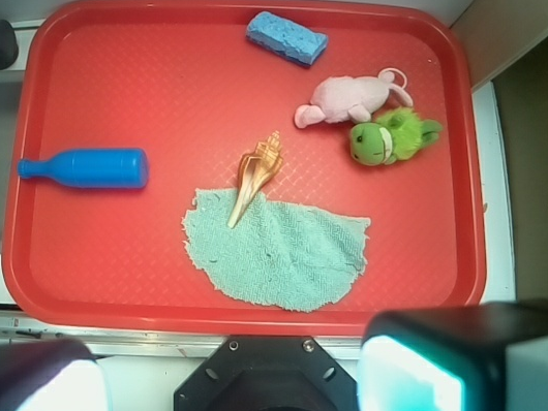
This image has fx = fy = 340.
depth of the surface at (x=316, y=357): 26.6 centimeters
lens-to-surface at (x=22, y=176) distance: 26.2 centimeters
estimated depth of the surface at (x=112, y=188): 28.3 centimeters
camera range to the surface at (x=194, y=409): 24.8 centimeters
